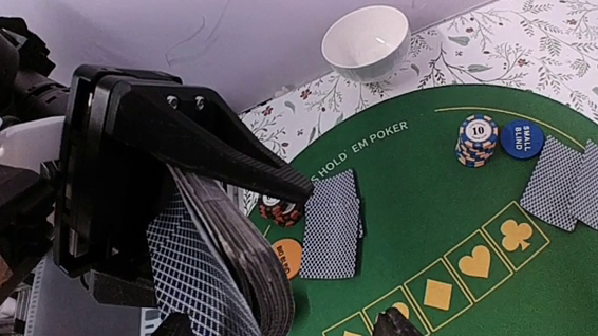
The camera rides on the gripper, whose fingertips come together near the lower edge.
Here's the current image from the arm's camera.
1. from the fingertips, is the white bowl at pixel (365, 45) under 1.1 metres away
yes
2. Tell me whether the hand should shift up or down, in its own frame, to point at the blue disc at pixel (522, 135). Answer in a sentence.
To aim directly at the blue disc at pixel (522, 135), the end effector must shift, in its own frame, down.
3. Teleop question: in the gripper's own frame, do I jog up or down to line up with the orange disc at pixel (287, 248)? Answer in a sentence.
To aim directly at the orange disc at pixel (287, 248), the end effector must shift, in its own frame, down.
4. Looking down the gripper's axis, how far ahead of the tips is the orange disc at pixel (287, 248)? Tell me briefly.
Something like 0.234 metres.
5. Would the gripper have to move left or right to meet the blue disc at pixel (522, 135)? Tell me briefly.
Hmm, right.
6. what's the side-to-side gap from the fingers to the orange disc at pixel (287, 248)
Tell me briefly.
Roughly 0.010 metres right for the orange disc at pixel (287, 248).
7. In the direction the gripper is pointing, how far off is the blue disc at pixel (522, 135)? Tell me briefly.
Looks like 0.224 metres.
